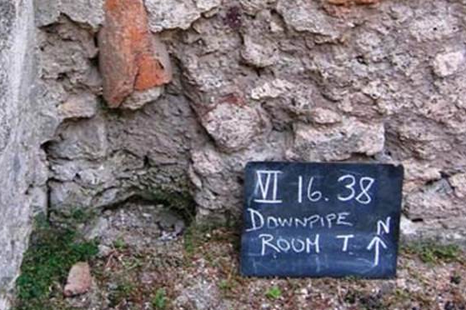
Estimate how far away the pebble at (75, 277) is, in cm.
172.5
